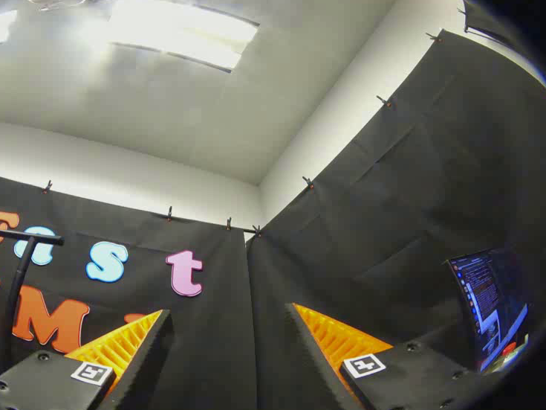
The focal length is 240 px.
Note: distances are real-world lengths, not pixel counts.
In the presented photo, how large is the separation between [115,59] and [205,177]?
187.9 centimetres

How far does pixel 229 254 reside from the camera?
1.417 meters

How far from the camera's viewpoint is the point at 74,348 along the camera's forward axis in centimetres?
54.8

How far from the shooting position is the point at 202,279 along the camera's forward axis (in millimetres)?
1197

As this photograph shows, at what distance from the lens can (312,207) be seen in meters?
1.235

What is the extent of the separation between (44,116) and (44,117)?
0.026 meters

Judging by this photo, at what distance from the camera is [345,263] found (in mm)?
922

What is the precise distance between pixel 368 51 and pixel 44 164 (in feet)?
11.368

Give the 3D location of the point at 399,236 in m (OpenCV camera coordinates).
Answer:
(0.451, 0.120, 0.752)

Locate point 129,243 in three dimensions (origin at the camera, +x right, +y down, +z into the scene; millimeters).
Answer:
(-771, 246, 1115)

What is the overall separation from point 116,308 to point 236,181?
2.412 m

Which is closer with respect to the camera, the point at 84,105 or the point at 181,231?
the point at 181,231

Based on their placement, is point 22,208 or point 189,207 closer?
point 22,208

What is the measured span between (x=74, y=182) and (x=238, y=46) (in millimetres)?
2133

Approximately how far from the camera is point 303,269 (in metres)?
1.129

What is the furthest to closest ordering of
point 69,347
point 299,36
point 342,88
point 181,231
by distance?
1. point 342,88
2. point 299,36
3. point 181,231
4. point 69,347

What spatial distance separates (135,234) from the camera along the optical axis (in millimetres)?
1183

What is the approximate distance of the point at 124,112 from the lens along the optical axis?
6.539 feet

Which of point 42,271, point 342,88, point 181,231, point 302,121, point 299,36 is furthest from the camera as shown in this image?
point 302,121

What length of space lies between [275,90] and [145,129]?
4.844 feet

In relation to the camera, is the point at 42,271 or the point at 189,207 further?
the point at 189,207

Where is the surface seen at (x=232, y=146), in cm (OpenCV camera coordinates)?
(-44.2, -75.6, 263.5)

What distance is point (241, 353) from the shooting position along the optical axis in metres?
0.971
